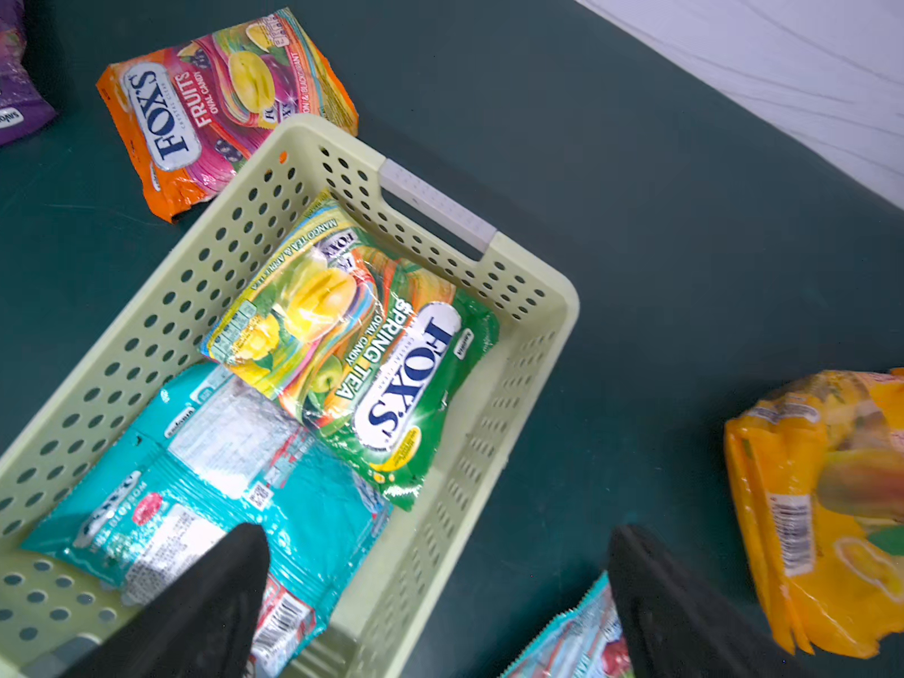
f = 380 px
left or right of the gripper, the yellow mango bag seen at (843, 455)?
Right
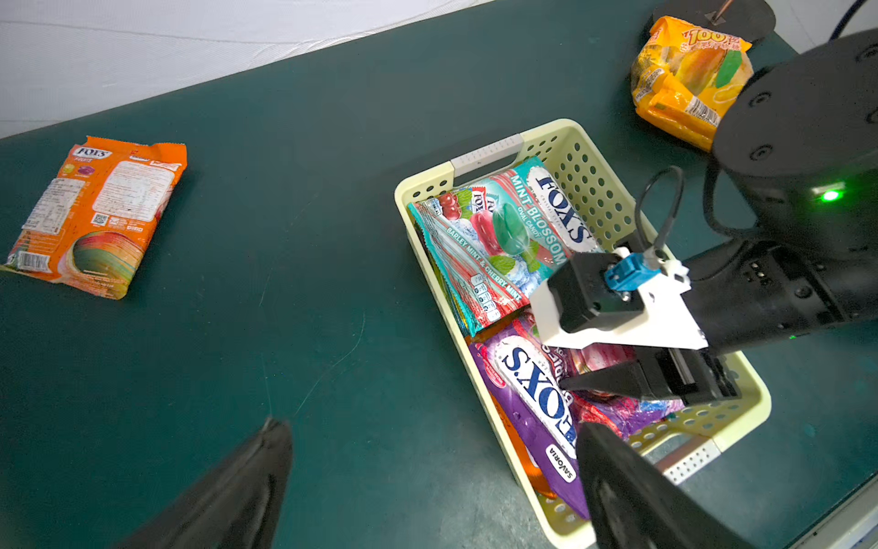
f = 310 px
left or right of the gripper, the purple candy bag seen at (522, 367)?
Right
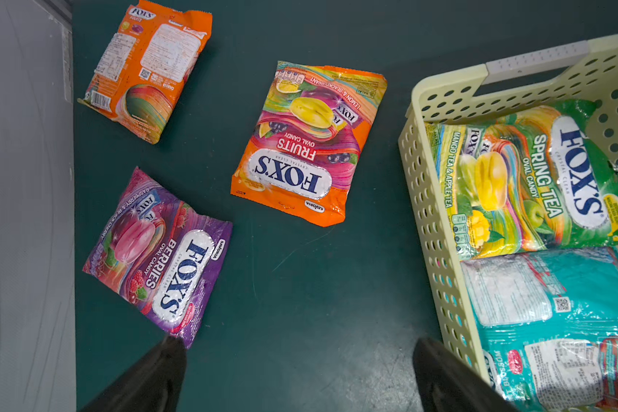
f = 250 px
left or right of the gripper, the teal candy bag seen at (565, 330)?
Right
